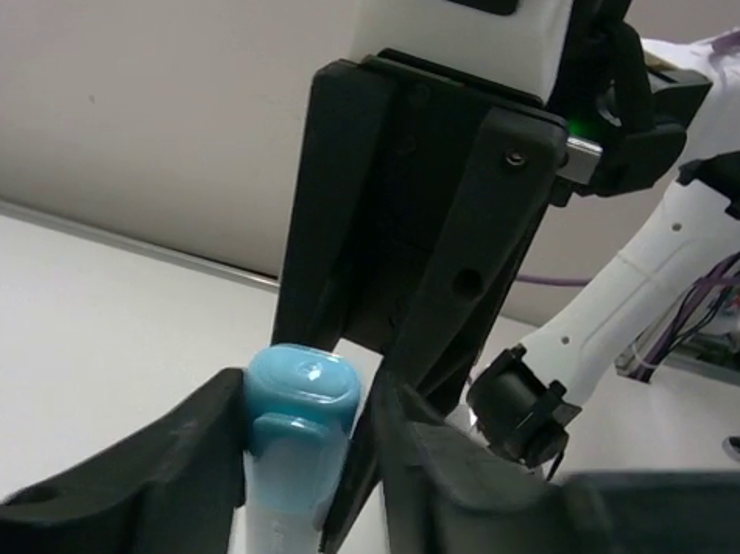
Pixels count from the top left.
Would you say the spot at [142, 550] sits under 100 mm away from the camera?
yes

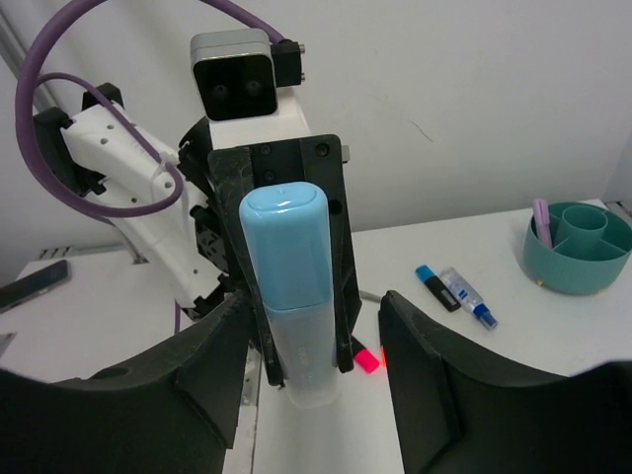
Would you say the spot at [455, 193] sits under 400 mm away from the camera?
no

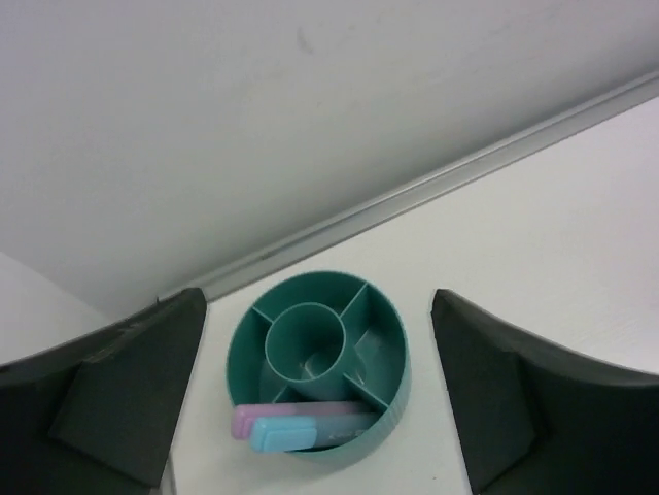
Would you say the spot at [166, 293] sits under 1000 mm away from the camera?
yes

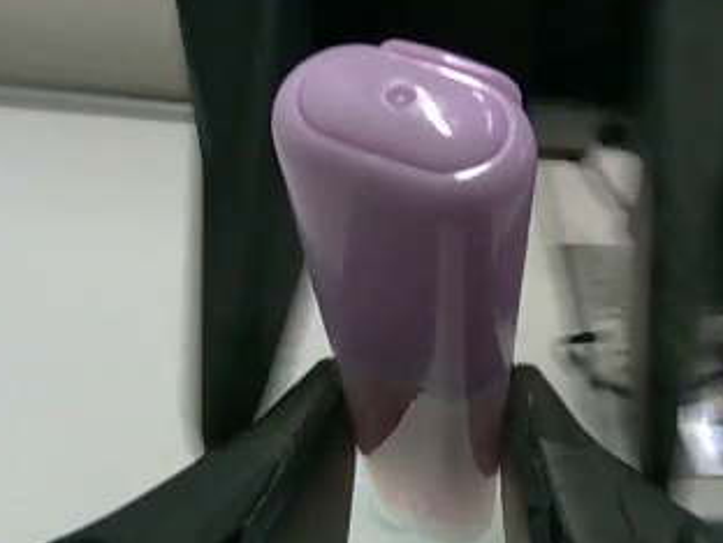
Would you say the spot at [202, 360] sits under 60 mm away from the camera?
no

